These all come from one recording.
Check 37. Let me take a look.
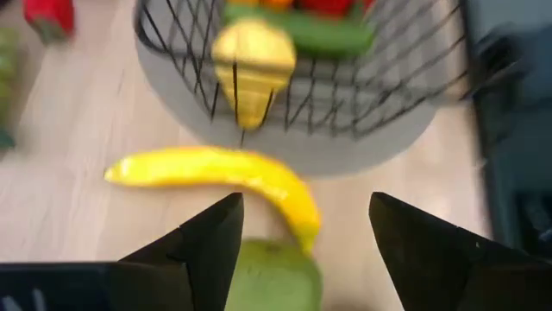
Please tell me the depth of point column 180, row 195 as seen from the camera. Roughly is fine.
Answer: roughly 10 in
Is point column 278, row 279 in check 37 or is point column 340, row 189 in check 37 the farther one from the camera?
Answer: point column 340, row 189 in check 37
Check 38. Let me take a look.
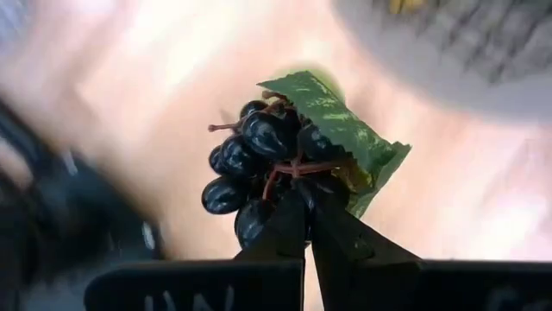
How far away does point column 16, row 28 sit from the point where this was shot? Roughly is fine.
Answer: roughly 12 in
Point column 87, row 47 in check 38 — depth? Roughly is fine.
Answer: roughly 11 in
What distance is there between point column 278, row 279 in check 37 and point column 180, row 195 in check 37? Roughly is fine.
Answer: roughly 5 in
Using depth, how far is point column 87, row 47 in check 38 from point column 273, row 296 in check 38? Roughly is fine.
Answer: roughly 14 in
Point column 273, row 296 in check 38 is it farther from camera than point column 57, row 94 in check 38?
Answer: nope
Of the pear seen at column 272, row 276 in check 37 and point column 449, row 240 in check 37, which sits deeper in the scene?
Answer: the pear seen at column 272, row 276 in check 37
